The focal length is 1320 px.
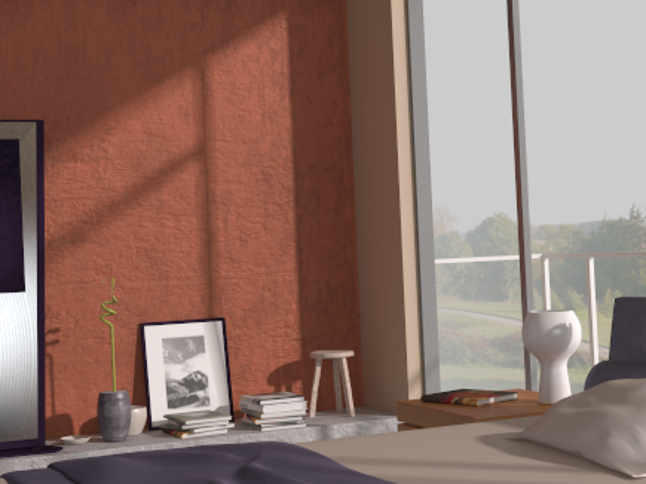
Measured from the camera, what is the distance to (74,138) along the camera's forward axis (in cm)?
686

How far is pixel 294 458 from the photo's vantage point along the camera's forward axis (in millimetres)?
3744

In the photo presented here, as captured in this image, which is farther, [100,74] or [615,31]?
[615,31]

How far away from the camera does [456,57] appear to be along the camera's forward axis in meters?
24.0

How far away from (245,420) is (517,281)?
17261 mm

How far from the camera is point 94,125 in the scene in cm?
690

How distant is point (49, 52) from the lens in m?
6.82

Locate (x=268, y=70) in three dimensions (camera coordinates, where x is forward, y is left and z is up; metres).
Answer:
(7.28, 0.30, 0.95)

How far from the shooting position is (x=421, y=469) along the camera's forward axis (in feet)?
11.8

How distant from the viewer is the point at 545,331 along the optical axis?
15.7ft

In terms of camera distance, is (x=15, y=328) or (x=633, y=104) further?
(x=633, y=104)

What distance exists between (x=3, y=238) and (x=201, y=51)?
5.13 ft

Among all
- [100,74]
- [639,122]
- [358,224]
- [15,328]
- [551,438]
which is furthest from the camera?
[639,122]

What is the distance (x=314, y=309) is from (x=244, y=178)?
0.83 m

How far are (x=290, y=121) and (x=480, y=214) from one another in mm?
16839

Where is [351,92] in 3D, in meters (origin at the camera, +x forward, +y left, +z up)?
(7.46, -0.16, 0.85)

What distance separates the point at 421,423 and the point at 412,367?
195 centimetres

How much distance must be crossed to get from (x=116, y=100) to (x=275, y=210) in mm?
1054

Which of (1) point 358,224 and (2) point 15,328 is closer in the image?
(2) point 15,328

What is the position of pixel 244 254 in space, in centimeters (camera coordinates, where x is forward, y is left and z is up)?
(721, 43, -7)

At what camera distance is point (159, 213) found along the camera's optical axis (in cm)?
703

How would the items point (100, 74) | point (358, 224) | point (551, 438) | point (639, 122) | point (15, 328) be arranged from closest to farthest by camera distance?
point (551, 438) → point (15, 328) → point (100, 74) → point (358, 224) → point (639, 122)

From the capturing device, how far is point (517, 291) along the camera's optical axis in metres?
23.7
